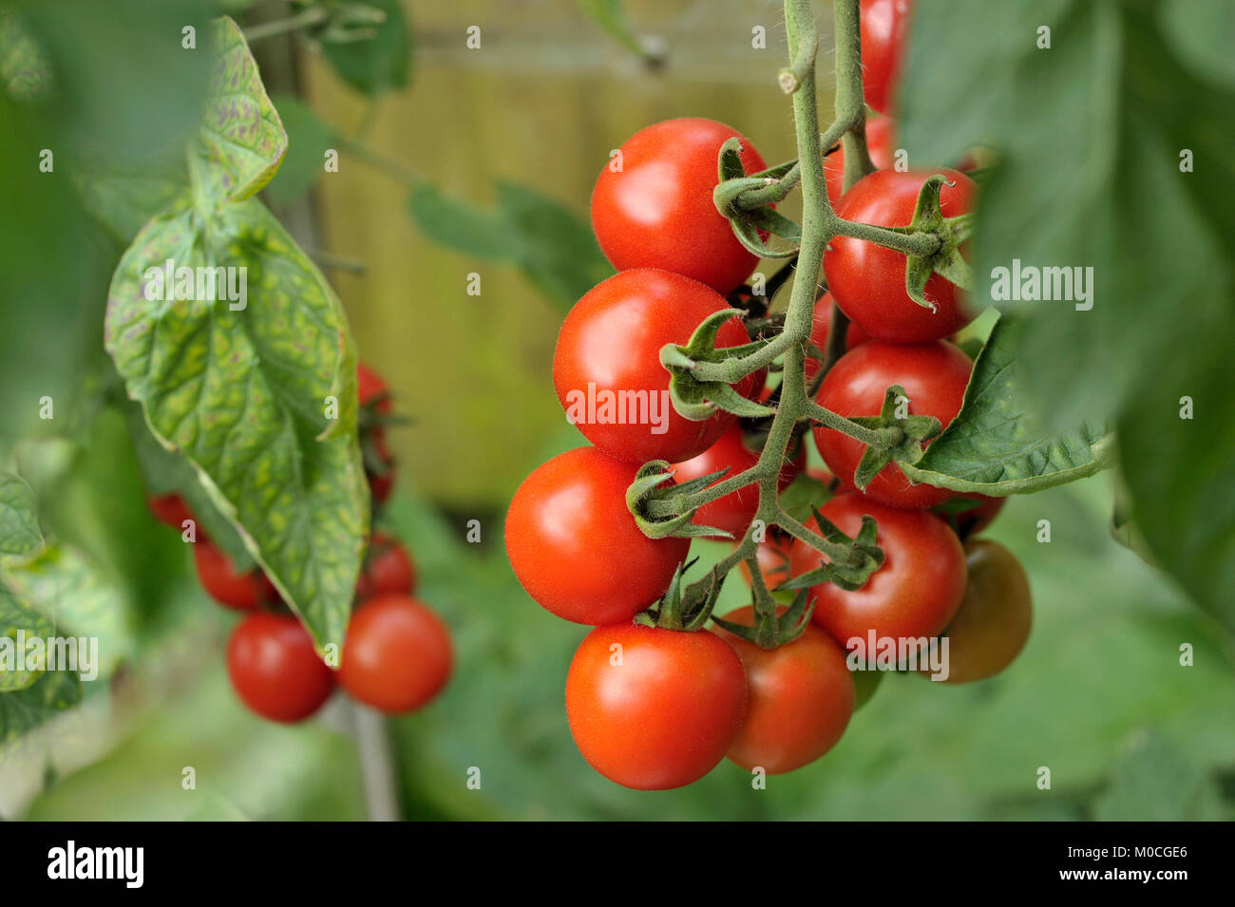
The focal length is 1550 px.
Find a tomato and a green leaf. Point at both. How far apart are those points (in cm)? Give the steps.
Tomato: pixel (633, 366), depth: about 24.7 cm
Green leaf: pixel (252, 399), depth: about 31.7 cm
Difference across the image: about 7.7 cm
Depth difference = 31.7 - 24.7 = 7.0 cm
Distance = sqrt(difference across the image^2 + depth difference^2) = sqrt(7.7^2 + 7.0^2) = 10.4 cm
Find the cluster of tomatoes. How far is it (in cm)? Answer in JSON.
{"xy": [374, 627], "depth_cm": 42.0}
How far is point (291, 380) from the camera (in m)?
0.319
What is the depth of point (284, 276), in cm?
31.5
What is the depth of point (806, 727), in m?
0.272
